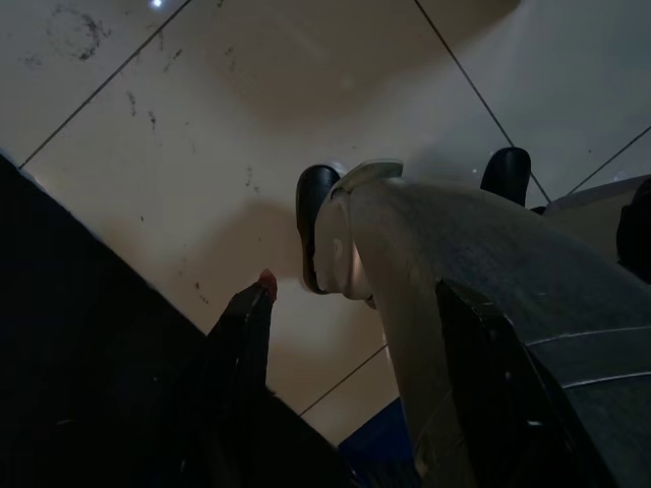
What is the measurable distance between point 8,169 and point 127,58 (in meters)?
0.21

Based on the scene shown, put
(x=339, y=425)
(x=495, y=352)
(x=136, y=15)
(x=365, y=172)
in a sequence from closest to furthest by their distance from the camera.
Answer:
(x=495, y=352)
(x=365, y=172)
(x=136, y=15)
(x=339, y=425)

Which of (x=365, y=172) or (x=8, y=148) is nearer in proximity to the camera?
(x=365, y=172)

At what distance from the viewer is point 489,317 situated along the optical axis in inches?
3.44

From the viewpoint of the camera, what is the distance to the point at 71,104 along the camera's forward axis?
0.52 m

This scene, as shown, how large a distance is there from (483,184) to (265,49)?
349 mm

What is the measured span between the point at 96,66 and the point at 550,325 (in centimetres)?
58.6

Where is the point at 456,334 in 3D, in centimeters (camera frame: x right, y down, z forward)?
(3.0, 2.2, 9.8)

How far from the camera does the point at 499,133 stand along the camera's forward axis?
1.901 ft

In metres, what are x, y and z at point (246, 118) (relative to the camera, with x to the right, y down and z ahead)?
(-0.108, -0.163, 0.542)

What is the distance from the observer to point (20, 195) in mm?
536

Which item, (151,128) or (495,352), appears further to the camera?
(151,128)

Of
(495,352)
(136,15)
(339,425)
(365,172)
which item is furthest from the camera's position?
(339,425)

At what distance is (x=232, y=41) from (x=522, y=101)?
39.4cm

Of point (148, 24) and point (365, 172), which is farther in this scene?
point (148, 24)

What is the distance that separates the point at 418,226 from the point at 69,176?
0.53 meters

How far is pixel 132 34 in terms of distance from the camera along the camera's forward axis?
1.663 feet

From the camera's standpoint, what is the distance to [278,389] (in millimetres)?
647

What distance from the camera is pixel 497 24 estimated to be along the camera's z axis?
53.6 cm

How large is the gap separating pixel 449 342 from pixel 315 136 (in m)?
0.48

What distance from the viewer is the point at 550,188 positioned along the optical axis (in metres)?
0.61

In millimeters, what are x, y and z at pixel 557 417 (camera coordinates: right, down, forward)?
(38, 29, 69)

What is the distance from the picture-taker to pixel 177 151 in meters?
0.55
